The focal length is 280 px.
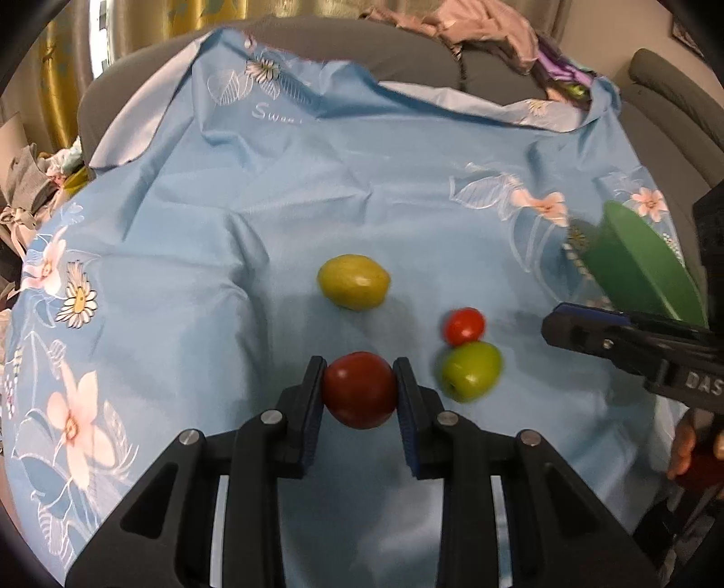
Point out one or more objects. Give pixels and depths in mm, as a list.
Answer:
- blue flowered cloth [271, 180]: 222 mm
- small red tomato [463, 326]: 164 mm
- green fruit [470, 370]: 139 mm
- yellow lemon-shaped fruit [354, 281]: 166 mm

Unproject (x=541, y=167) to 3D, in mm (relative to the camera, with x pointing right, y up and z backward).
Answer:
(280, 201, -335)

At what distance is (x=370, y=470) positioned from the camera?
0.417ft

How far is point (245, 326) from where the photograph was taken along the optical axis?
13.8 cm

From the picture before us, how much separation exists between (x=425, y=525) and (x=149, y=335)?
206mm

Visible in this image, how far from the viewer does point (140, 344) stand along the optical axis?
14.1 centimetres

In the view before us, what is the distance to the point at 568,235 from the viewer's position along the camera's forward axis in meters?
0.217

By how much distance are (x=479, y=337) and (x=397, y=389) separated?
0.086m

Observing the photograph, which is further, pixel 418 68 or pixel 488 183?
pixel 418 68

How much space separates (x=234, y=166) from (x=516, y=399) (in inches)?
13.62

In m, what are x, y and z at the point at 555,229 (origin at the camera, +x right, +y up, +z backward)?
(0.191, 0.066, -0.220)

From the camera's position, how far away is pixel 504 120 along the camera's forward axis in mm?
444

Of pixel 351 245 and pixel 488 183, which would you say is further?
pixel 488 183

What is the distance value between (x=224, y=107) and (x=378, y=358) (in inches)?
16.40

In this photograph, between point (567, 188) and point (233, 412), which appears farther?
point (567, 188)

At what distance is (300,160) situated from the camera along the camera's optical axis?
236mm

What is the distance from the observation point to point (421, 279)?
0.206m

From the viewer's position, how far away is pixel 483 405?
6.08 inches
